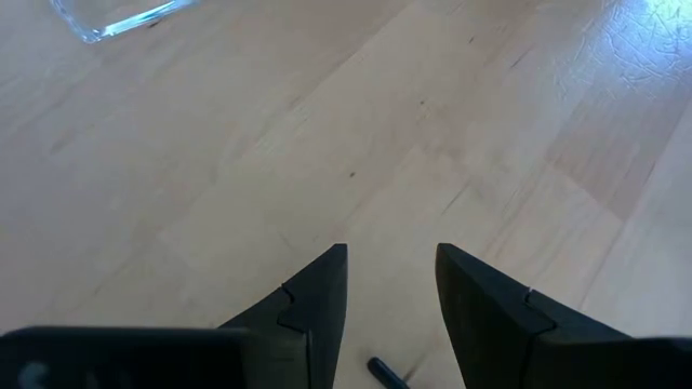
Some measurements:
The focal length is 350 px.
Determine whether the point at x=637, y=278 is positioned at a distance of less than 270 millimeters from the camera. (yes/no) Yes
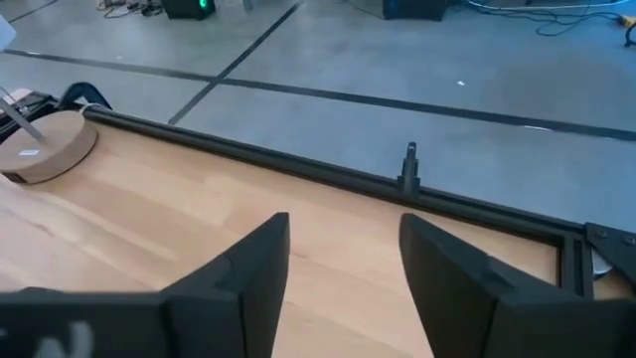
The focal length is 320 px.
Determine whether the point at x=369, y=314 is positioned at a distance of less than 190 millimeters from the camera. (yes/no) No
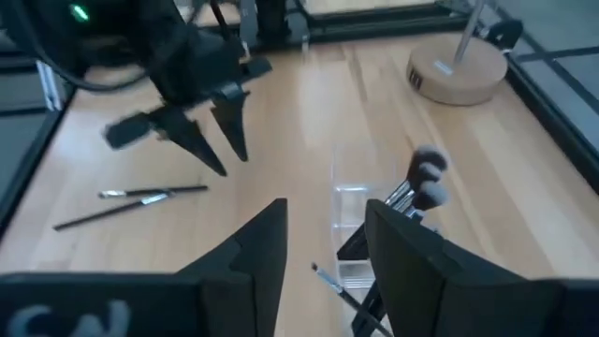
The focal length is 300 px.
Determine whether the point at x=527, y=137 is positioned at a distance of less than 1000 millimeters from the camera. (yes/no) Yes
